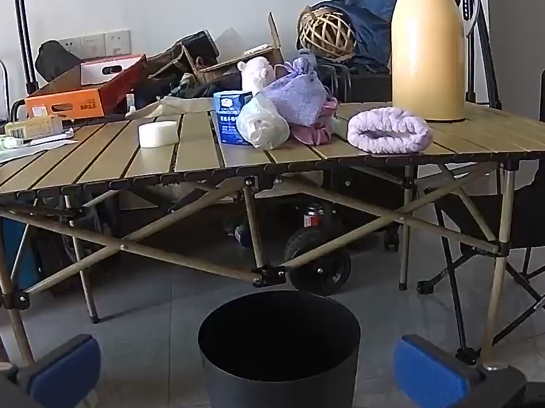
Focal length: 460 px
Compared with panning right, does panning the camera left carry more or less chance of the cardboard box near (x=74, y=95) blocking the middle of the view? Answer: More
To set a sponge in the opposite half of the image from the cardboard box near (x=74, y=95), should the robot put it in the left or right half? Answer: Right
